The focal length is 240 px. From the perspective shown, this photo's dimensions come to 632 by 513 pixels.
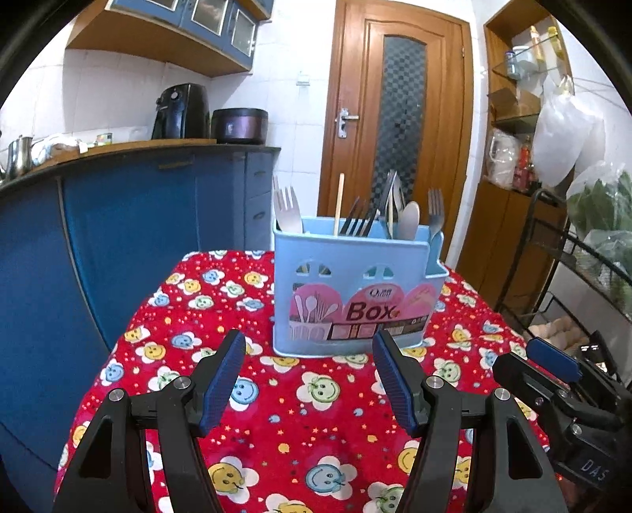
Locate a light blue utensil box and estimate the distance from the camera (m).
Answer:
(355, 292), 0.220 m

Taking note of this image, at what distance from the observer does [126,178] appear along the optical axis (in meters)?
0.411

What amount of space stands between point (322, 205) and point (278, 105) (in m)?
0.687

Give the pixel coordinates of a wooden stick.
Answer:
(339, 203)

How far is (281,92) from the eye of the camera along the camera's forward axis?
1.164 metres

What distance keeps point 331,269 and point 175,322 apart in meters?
0.221

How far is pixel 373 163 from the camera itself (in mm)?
1257

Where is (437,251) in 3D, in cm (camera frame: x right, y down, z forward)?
(15.2, -2.3, 26.6)

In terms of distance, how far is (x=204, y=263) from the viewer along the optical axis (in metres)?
0.428

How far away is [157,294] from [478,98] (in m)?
1.740

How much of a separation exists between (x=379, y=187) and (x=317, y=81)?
2.439 ft

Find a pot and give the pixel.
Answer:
(239, 125)

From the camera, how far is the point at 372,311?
9.32 inches

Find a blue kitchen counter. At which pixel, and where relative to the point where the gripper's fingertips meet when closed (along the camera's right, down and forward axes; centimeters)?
(130, 205), offset (-43.0, -18.9, 32.1)

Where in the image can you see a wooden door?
[399,130]

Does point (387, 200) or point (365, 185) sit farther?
point (365, 185)

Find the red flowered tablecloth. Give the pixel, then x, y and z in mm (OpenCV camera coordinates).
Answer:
(276, 425), at (-29, 130, 173)

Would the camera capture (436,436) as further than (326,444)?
No

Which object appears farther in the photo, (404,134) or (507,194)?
(404,134)

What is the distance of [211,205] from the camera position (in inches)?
32.46

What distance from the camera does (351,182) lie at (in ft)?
4.353

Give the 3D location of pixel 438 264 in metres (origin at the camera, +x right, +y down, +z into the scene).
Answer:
(0.153, -0.007, 0.264)

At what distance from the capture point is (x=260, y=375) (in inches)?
8.41
